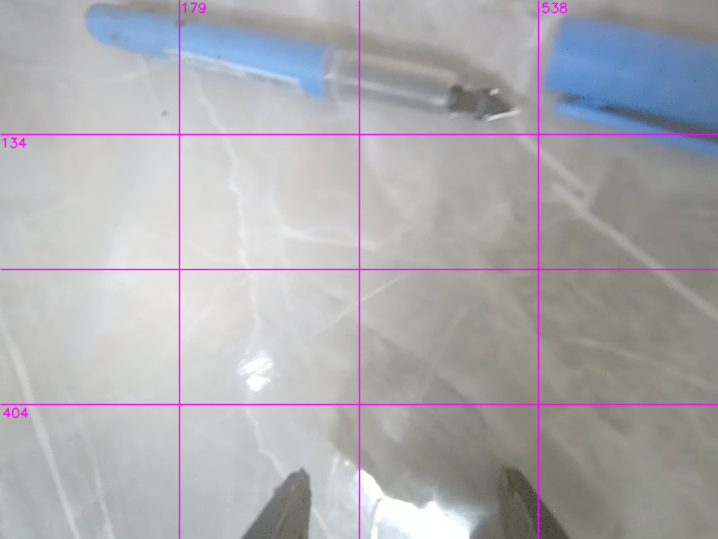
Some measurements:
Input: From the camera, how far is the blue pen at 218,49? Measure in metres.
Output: 0.105 meters.
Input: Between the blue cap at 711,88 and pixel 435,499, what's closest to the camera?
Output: The blue cap at 711,88.
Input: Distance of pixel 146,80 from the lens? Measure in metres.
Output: 0.126 meters.
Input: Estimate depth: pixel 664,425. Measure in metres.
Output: 0.080 meters.
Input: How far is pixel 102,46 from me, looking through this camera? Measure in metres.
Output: 0.132 meters.
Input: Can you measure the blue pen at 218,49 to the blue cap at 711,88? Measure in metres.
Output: 0.110 meters.
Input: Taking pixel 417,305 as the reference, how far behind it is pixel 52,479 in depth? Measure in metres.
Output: 0.054 meters.
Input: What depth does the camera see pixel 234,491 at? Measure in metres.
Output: 0.125 meters.
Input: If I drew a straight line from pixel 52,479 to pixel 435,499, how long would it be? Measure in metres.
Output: 0.142 meters.
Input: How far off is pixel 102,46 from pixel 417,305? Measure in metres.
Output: 0.124 meters.
